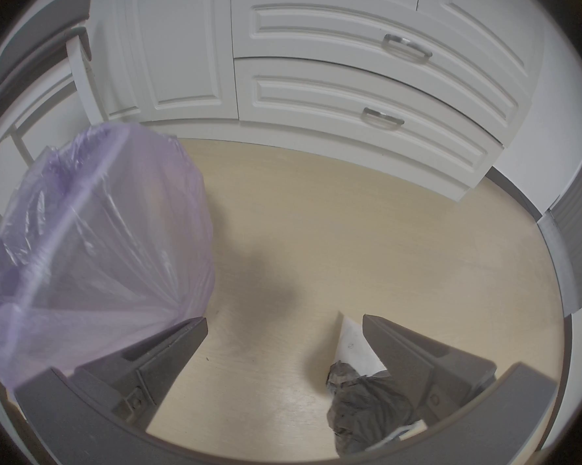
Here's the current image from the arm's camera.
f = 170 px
How far is point <371, 88> to point <225, 93>, in centimetres? Digits only. 39.1
How far is point <184, 342> to point <286, 83>, in centimetres? Digits only. 51.5
How far is point <205, 356> to point <272, 226>, in centimetres? Digits only. 25.7
I want to know how far point <205, 356> is from the camera. [centimetres] Digits only. 19.7
Pick the farther one: point <184, 342> or point <389, 293>. point <389, 293>
Distance of point <272, 226> from the lens, in centimetres? Digits only. 34.0
Quick one: depth of point <371, 88>, in centimetres? Digits only. 30.7
From this vantage point, how far off is point <225, 93>, in centimetres? Digits only. 38.4
